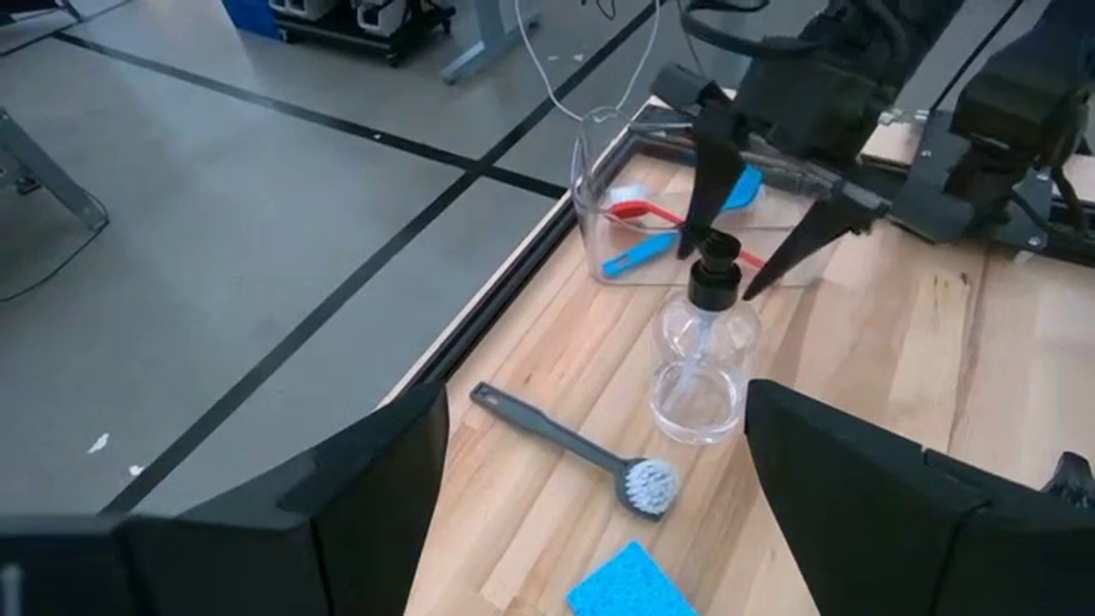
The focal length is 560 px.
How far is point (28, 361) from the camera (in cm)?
174.8
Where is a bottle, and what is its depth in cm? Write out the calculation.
Position in the image: (705, 324)
Opposite edges: (654, 327), (755, 347)
Size in the image = sqrt((755 - 654)^2 + (347 - 327)^2) = 103 px
Real size ≈ 6.7 cm
Distance from the camera = focal length * real size / size in the image = 560 * 6.7 / 103 = 36.4 cm
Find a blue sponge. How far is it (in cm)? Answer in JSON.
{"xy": [628, 589], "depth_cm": 36.8}
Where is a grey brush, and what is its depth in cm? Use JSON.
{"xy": [647, 485], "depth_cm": 39.1}
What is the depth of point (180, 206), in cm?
219.7
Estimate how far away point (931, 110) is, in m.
0.65
